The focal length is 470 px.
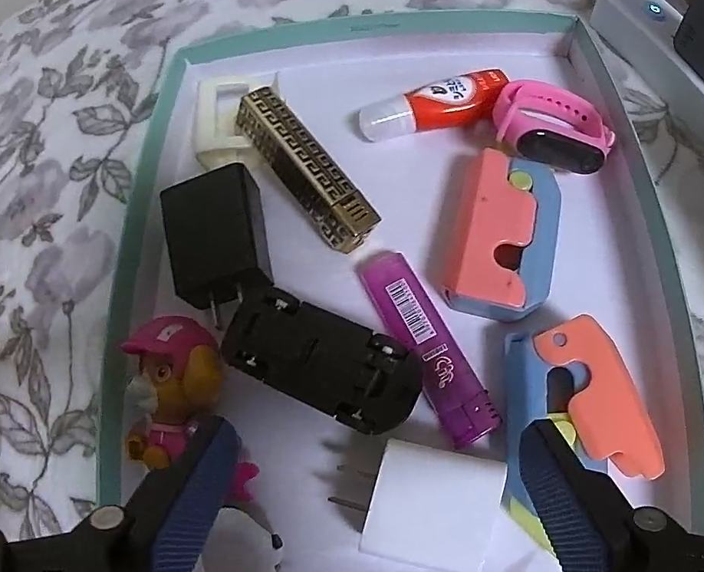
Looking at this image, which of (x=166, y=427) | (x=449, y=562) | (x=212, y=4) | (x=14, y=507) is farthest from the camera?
(x=212, y=4)

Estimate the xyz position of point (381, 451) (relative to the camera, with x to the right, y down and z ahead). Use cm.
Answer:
(1.1, 6.3, 17.2)

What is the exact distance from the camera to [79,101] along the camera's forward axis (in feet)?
0.924

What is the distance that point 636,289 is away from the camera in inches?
7.04

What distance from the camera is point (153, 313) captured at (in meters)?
0.207

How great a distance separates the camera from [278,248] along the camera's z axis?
210 millimetres

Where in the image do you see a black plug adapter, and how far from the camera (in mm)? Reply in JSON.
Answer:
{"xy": [212, 236], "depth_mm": 185}

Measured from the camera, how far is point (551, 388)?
0.156 m

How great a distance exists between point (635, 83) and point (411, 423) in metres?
0.231

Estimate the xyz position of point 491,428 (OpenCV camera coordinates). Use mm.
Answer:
(50, 51, 159)

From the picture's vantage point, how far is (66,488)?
0.185 meters

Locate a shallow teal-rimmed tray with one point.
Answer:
(118, 255)

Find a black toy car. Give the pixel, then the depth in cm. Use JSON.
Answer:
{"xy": [324, 366], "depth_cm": 16.3}

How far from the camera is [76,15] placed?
337mm

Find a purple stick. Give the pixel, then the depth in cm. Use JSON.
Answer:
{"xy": [427, 355], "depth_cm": 17.2}

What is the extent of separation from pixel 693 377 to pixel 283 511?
16.6cm

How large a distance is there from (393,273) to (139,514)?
0.441ft

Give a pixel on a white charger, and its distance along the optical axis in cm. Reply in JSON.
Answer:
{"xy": [427, 512], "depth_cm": 13.8}

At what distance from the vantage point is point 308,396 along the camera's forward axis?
0.529ft

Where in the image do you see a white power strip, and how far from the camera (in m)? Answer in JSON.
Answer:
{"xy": [657, 56], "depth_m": 0.205}

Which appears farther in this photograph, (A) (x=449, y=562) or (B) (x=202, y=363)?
(B) (x=202, y=363)

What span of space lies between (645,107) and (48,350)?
1.163 feet
